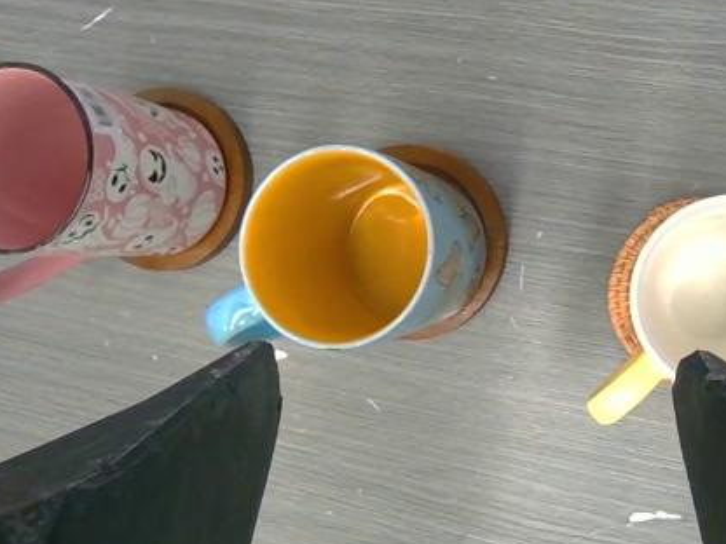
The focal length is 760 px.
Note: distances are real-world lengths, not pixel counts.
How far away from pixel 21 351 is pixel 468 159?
317 millimetres

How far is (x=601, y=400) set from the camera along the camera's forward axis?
0.985 ft

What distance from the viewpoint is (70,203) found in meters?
0.39

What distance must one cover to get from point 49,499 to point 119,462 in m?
0.01

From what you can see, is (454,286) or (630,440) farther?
(630,440)

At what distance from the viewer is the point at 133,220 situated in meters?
0.40

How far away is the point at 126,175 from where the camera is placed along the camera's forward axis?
1.230 ft

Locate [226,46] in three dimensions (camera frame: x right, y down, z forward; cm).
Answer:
(-8.0, -13.6, 47.2)

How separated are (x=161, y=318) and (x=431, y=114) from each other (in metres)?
0.21

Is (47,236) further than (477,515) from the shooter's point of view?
No

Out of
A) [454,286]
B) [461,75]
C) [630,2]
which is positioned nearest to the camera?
[454,286]

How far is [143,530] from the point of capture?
96 millimetres

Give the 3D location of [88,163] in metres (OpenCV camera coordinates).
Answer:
(-0.118, -0.048, 0.354)

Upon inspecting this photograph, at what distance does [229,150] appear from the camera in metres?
0.46

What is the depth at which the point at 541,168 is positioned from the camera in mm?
405

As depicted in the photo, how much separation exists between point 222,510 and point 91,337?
413 millimetres

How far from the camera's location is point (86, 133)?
1.159 ft

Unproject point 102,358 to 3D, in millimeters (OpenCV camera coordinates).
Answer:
(-160, 54, 506)

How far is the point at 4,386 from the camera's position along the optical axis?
533 mm

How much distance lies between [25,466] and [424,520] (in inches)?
14.45

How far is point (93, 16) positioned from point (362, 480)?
0.33m

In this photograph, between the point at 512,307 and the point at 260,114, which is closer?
the point at 512,307

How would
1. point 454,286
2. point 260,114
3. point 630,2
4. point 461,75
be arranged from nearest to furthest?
point 454,286 < point 630,2 < point 461,75 < point 260,114
